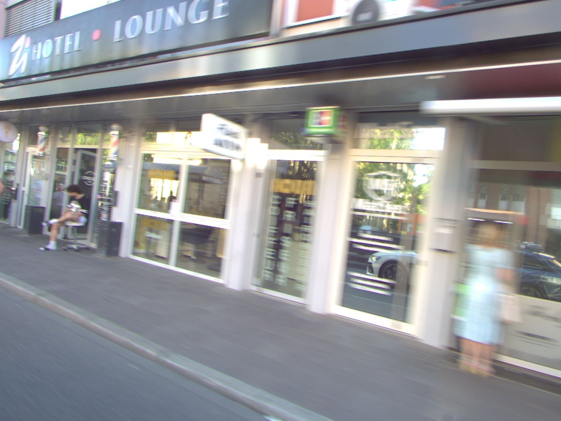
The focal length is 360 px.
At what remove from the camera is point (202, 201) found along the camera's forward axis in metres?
9.77

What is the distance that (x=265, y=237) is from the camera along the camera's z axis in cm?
610

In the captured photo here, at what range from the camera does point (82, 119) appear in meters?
9.05

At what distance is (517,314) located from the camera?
402 cm

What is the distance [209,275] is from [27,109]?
6.02 m

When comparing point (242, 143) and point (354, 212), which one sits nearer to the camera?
point (354, 212)

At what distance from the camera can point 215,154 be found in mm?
5821

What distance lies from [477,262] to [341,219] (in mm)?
2007

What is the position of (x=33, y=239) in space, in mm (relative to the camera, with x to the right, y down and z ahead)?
(-6363, 729, 9677)

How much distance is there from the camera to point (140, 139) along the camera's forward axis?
8161mm

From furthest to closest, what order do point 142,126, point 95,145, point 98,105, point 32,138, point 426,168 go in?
point 32,138
point 95,145
point 142,126
point 98,105
point 426,168

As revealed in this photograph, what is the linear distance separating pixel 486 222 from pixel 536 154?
139 centimetres

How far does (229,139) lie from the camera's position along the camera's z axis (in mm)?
5952

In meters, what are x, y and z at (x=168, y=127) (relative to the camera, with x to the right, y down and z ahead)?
(-2.56, -1.83, 8.56)

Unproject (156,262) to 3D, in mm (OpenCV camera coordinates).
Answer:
(-2542, 1042, 7590)

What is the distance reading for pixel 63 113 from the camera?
28.1 feet

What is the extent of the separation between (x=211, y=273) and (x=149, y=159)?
2913mm

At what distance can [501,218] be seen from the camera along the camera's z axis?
163 inches

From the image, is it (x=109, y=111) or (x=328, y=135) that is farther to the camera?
(x=109, y=111)

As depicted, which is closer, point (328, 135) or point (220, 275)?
point (328, 135)

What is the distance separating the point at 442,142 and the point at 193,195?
6522 millimetres

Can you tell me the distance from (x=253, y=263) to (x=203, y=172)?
13.7ft

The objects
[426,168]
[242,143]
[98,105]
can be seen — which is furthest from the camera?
[98,105]
